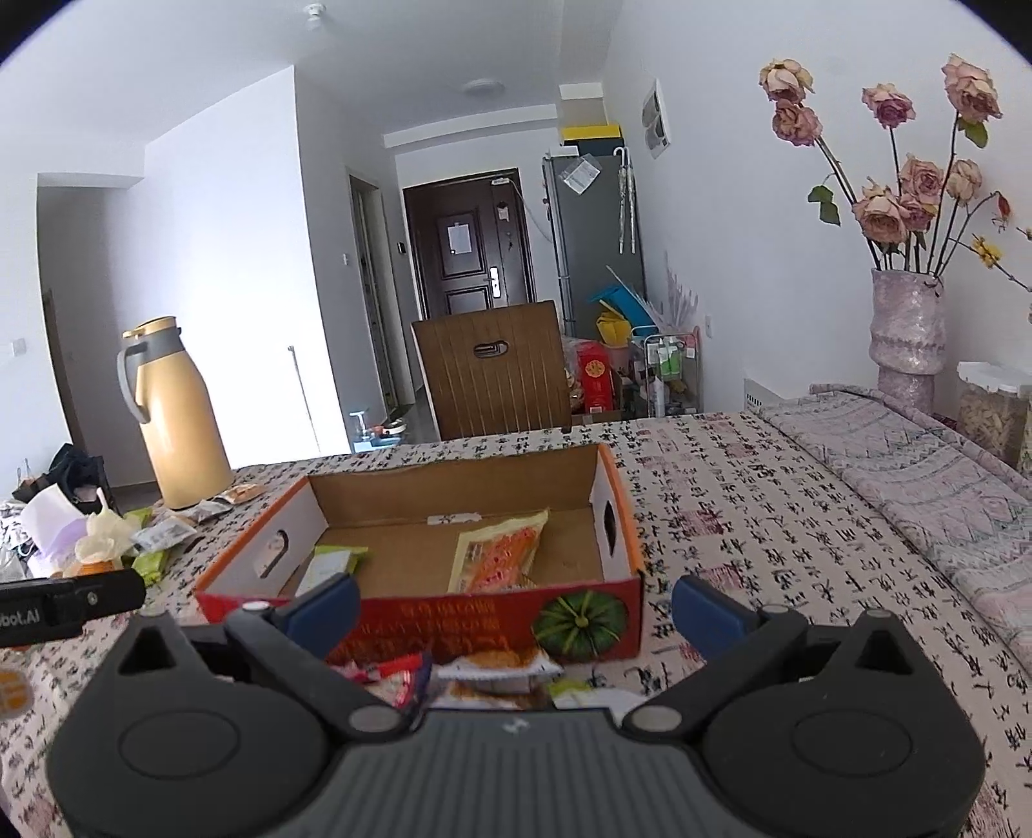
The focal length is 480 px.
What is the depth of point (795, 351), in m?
1.114
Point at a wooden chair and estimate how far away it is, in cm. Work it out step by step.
Location: (494, 368)
Opposite edges: (426, 385), (565, 363)
Size in pixels = sqrt((565 - 426)^2 + (385 - 363)^2) = 141 px
True size: about 37.4 cm
Distance = focal length * true size / size in pixels = 480 * 37.4 / 141 = 127.3 cm
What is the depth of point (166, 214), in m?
2.267
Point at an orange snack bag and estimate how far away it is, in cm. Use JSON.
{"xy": [500, 558], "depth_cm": 38.9}
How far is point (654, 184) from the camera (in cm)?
215.6
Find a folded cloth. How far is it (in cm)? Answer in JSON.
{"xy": [916, 465], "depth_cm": 42.9}
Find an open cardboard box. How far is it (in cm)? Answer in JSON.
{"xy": [491, 619], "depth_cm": 27.6}
